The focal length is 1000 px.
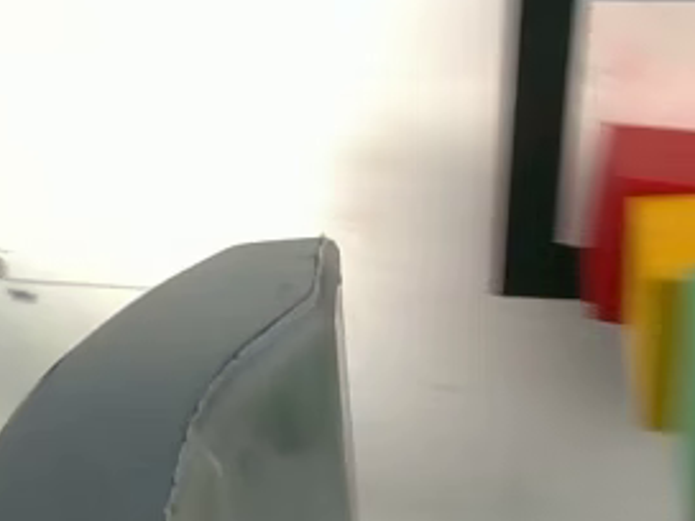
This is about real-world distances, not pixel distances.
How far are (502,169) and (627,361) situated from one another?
0.074 meters

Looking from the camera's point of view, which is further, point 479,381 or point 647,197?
point 479,381

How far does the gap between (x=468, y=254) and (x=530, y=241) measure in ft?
0.060

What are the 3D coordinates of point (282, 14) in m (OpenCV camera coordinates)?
(-0.017, -0.065, 0.272)

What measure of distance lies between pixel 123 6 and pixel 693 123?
15.7cm

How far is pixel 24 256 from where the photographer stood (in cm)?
32.1

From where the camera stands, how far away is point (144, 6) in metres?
0.277

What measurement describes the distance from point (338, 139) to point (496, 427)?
11.0 centimetres

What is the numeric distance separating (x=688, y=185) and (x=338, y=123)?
0.097 m

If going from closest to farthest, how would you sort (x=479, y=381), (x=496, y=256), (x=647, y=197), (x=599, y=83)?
(x=647, y=197)
(x=599, y=83)
(x=496, y=256)
(x=479, y=381)

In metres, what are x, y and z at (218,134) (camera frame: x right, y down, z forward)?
(-0.037, -0.036, 0.291)

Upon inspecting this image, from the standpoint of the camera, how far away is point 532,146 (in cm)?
27.9

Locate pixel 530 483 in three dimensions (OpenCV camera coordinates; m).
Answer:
(0.062, 0.076, 0.333)

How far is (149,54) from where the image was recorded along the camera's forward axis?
11.14 inches

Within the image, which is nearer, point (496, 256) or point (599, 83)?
point (599, 83)

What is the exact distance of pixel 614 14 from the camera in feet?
0.851

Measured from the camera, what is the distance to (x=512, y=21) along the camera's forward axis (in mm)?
264

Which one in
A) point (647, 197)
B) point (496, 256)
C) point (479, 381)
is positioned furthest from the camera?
point (479, 381)

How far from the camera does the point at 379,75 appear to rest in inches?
10.87

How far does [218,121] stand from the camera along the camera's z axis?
0.289 m

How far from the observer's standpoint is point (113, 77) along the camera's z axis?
0.288 meters

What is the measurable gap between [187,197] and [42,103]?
0.050 meters

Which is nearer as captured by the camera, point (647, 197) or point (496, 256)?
point (647, 197)
